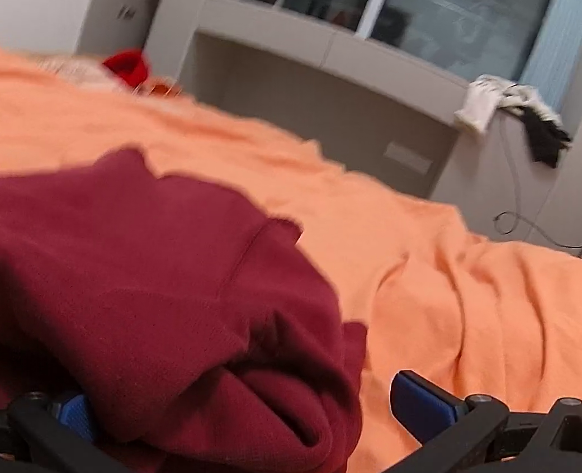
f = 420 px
In this photo, of the point at (215, 411) and the point at (150, 0), the more distant one is the point at (150, 0).
The camera sees the point at (562, 87) at a depth of 1.74 m.
The point at (412, 184) sits 2.23 m from the camera.
Seen from the camera, of the point at (306, 78) and the point at (34, 75) the further one is the point at (306, 78).
The distance from the camera to the point at (373, 121) is 2.23 m.
As the crow flies, the point at (373, 121) to the point at (215, 411) is 2.28 m.
